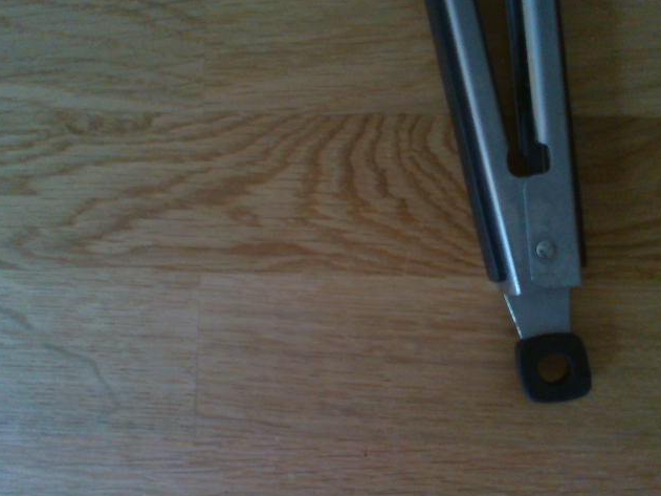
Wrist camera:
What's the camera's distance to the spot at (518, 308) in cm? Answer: The estimated depth of the spot at (518, 308) from the camera is 19.3 centimeters.
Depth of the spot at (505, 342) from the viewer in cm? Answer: The spot at (505, 342) appears at a camera distance of 20.1 centimeters.
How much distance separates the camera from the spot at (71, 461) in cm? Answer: From the viewpoint of this photo, the spot at (71, 461) is 20.3 centimeters away.
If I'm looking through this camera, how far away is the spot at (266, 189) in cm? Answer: The spot at (266, 189) lies at roughly 20.4 centimeters from the camera.
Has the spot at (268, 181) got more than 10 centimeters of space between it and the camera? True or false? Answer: true
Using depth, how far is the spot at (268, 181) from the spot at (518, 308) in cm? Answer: A string stretched from the spot at (268, 181) to the spot at (518, 308) would measure 8.7 centimeters.
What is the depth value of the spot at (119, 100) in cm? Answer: The camera sees the spot at (119, 100) at a depth of 20.6 centimeters.
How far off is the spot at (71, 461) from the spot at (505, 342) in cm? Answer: The actual distance between the spot at (505, 342) and the spot at (71, 461) is close to 14.2 centimeters.
